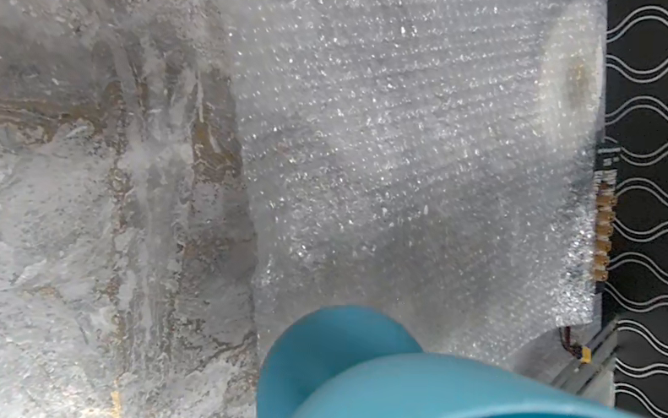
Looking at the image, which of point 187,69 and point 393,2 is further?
point 393,2

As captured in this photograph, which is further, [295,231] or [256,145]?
[295,231]

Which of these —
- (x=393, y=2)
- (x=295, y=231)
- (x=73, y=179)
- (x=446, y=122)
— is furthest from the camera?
(x=446, y=122)

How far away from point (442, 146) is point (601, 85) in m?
0.235

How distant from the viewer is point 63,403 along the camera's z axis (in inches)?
9.07

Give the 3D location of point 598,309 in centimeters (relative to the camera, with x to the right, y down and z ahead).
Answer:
(28.6, 10.8, 66.8)

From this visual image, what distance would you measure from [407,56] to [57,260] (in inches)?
9.79

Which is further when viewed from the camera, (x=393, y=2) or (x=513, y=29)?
(x=513, y=29)

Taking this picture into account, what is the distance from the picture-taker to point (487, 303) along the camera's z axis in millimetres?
491

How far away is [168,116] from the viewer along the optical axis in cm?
25.8

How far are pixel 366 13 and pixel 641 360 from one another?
586 mm

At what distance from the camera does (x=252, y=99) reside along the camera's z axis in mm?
292

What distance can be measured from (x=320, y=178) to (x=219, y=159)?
72 mm

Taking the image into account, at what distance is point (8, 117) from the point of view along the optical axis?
20.7 cm

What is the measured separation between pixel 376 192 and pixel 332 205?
0.132 feet

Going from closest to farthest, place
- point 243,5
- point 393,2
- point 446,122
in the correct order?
point 243,5 < point 393,2 < point 446,122

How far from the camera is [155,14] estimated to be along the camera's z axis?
25.0 centimetres

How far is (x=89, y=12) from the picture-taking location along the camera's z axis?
22.8 cm

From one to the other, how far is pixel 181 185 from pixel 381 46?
0.159 m

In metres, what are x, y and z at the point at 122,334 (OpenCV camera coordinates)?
(-0.100, 0.055, 0.249)

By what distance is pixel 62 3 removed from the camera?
0.220 metres

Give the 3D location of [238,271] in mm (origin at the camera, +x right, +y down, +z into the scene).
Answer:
(-52, 31, 295)

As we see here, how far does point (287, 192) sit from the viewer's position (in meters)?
0.315
